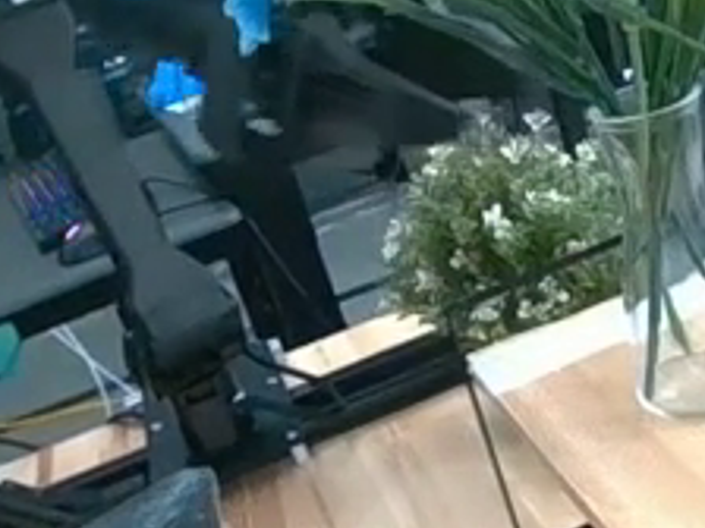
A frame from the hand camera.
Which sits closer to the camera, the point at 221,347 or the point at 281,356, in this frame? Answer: point at 221,347
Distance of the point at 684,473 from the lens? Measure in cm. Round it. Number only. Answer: 41
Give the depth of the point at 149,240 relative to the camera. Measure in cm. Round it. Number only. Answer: 75
